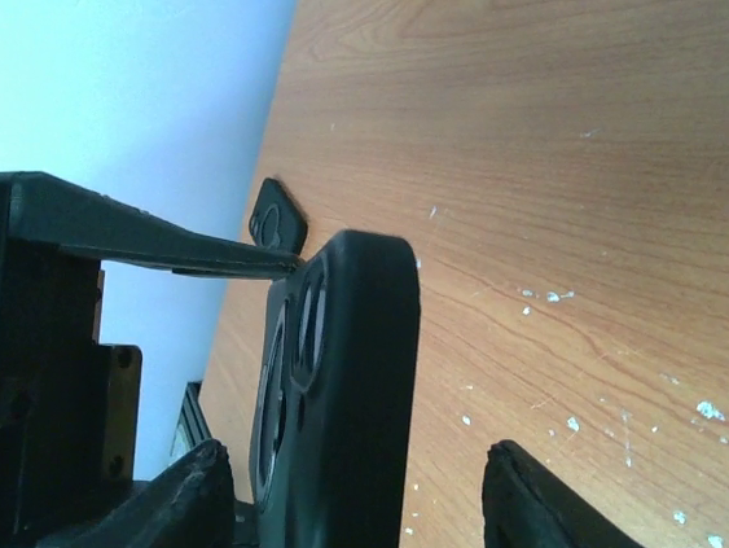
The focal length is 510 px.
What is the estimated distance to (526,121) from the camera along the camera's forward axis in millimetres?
282

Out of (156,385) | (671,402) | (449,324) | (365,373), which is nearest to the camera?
(365,373)

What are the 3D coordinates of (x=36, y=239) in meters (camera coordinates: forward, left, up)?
(0.136, 0.090, 0.010)

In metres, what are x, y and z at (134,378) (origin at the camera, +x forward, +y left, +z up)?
(0.188, 0.087, -0.040)

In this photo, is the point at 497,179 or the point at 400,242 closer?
the point at 400,242

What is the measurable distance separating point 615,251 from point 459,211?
0.364 feet

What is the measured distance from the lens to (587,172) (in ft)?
0.795

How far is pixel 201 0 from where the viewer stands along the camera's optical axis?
691 mm

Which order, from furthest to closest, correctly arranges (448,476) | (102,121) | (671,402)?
1. (102,121)
2. (448,476)
3. (671,402)

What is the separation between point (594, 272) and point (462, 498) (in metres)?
0.139

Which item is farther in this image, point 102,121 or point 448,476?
point 102,121

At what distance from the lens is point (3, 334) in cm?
13.4

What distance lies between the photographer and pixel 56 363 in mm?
154

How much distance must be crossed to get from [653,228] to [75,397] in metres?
0.227

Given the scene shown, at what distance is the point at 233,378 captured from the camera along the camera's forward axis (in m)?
0.627

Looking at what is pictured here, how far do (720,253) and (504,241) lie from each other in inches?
4.26

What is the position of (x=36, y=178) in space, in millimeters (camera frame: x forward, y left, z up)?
(136, 90, 26)

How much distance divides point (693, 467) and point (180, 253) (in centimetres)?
19.0

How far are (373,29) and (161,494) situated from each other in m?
0.467

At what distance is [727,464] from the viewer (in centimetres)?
17.3

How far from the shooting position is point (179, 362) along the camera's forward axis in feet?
2.635

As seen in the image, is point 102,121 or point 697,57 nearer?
point 697,57

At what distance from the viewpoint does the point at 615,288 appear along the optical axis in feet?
0.721
